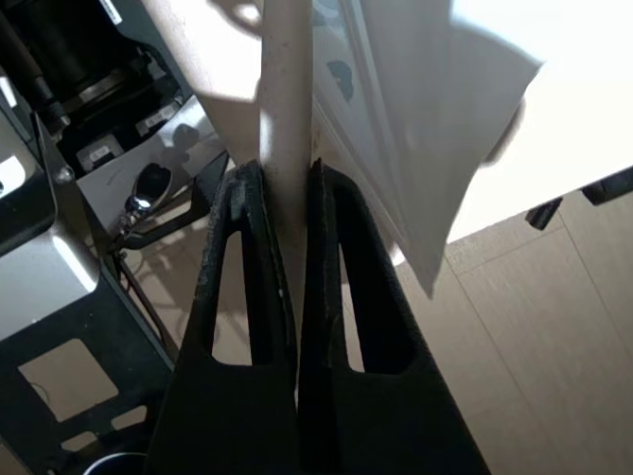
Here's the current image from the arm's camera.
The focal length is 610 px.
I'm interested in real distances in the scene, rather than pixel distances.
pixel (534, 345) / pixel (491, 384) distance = 0.12 m
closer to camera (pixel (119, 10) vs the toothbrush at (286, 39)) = The toothbrush at (286, 39)
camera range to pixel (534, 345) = 1.23 m
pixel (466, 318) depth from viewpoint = 1.21 m
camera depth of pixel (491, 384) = 1.28 m
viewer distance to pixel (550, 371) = 1.26 m
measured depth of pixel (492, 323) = 1.22 m
